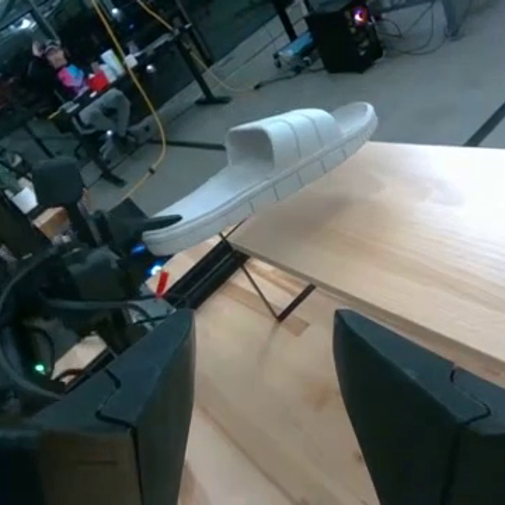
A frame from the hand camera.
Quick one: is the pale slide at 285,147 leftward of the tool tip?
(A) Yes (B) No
B
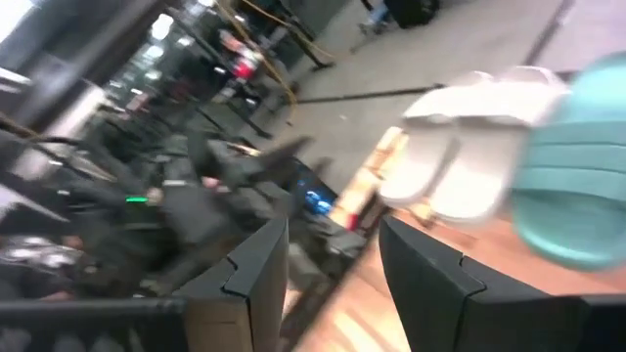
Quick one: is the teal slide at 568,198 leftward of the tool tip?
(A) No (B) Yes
A
